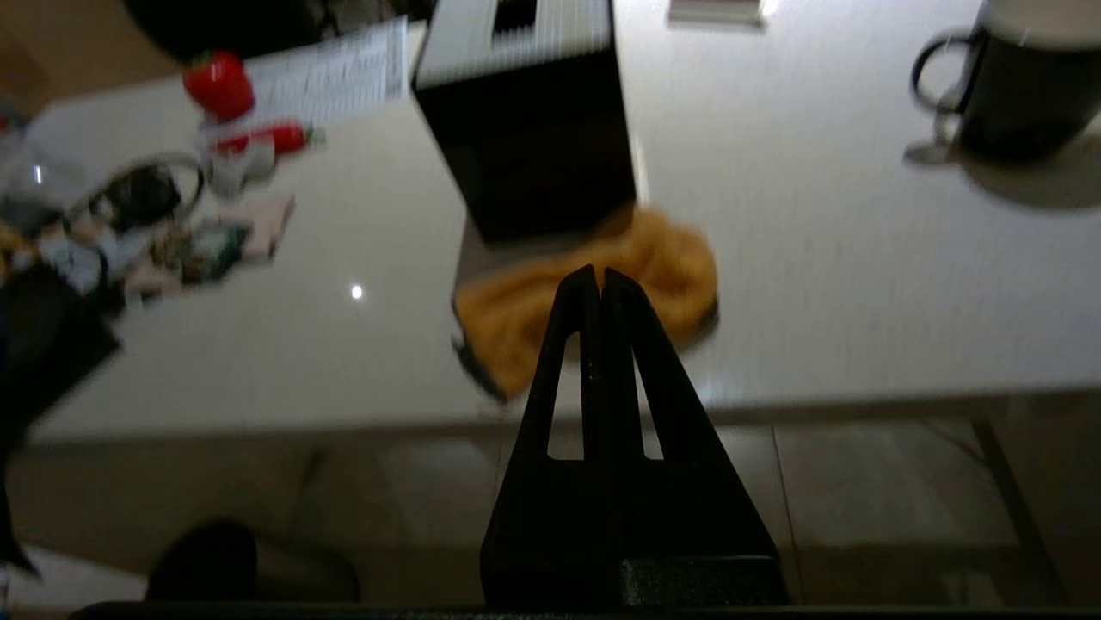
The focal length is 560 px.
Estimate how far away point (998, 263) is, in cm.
35.6
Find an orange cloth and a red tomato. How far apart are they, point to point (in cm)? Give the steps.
Orange cloth: pixel (655, 251), depth ≈ 39.3 cm
Red tomato: pixel (216, 80), depth ≈ 67.9 cm
Difference in the image plane ≈ 54.3 cm
Depth difference = 67.9 − 39.3 = 28.6 cm
Straight-line distance = √(difference in the image plane² + depth difference²) = √(54.3² + 28.6²) = 61.4 cm
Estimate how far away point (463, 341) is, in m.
0.415
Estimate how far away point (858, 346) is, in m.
0.348
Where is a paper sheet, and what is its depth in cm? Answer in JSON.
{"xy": [322, 83], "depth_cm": 74.7}
